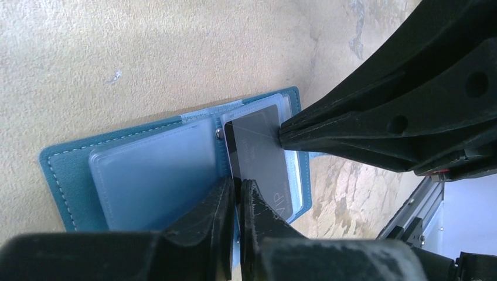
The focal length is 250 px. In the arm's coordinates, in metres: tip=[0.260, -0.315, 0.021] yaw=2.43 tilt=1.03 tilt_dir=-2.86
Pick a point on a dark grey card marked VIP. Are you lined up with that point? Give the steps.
Dark grey card marked VIP: at (261, 158)
Spot straight below the gripper: (226, 180)
Gap right in the picture ~ 0.021 m
Gap up in the picture ~ 0.013 m
Picture right, in the arm's axes = (cos(yaw), sin(yaw)) = (cos(2.43), sin(2.43)) = (-0.757, 0.653)
Picture up, in the arm's axes = (-sin(yaw), cos(yaw)) = (-0.653, -0.757)
Move = gap right * picture right + gap up * picture up = 0.021 * (-0.757, 0.653) + 0.013 * (-0.653, -0.757) = (-0.024, 0.004) m
New position = tip + move = (0.260, -0.315) + (-0.024, 0.004) = (0.236, -0.311) m
Length of the move = sqrt((-0.024)**2 + 0.004**2) = 0.024 m
Lined up (within 0.02 m)? 0.024 >= 0.02, so no
